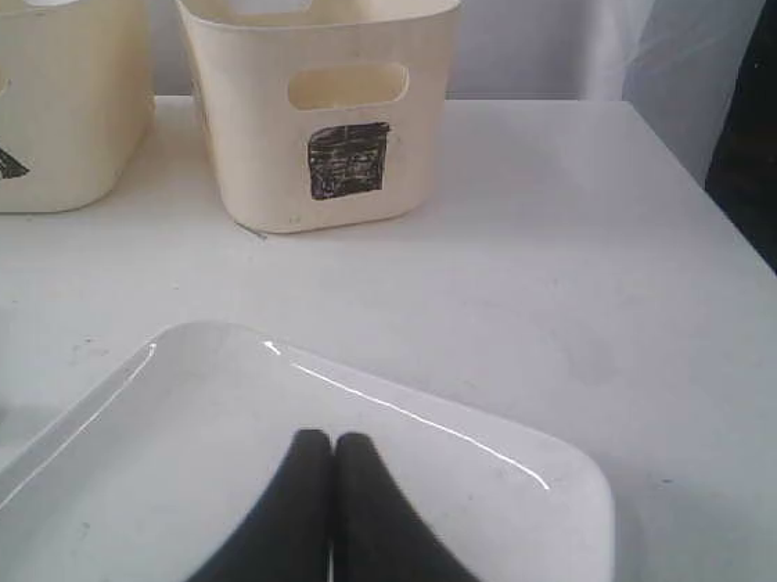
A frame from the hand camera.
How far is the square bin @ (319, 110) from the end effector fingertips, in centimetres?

approx 35.5 cm

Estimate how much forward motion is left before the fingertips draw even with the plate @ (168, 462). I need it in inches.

I'd say 7.4 in.

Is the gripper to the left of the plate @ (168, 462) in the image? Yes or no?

no

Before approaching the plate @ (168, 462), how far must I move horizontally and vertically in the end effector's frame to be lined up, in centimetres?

Go 8.0 cm to the left and 12.1 cm down.

